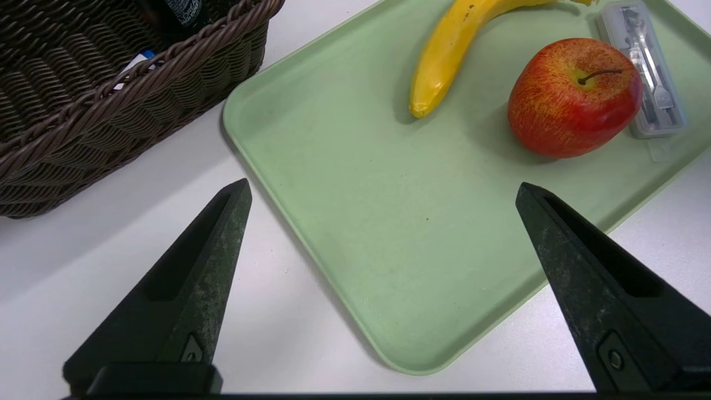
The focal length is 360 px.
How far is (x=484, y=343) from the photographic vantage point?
0.25m

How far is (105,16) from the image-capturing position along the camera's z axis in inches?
12.67

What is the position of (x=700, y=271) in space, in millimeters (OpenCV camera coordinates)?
(255, 51, 261)

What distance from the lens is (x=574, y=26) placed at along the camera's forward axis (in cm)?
32.3

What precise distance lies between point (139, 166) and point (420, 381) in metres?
0.28

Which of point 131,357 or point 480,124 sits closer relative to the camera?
point 131,357

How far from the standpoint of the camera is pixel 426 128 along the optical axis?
29.9cm

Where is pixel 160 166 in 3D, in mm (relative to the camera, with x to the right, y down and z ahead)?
(-164, -30, 299)

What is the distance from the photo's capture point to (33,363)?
257mm

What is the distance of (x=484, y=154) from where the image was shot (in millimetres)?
291

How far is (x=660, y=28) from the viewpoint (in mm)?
319

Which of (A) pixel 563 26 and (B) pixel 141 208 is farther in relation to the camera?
(A) pixel 563 26

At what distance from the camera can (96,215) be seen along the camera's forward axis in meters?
0.29

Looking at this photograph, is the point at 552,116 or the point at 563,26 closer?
the point at 552,116

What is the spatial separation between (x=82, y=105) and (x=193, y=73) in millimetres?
66

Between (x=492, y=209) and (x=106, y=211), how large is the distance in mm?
309

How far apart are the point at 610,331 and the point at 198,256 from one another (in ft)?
0.31

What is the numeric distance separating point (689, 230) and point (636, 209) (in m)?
0.04

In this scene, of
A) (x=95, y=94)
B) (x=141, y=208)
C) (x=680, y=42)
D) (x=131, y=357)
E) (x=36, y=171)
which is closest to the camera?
(x=131, y=357)

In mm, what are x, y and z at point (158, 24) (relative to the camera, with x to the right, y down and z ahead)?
(-149, -134, 268)

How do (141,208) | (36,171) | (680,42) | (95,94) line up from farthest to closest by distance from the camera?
(680,42)
(141,208)
(36,171)
(95,94)

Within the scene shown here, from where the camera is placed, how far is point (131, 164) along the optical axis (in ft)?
0.99

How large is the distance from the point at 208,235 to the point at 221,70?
0.679 ft
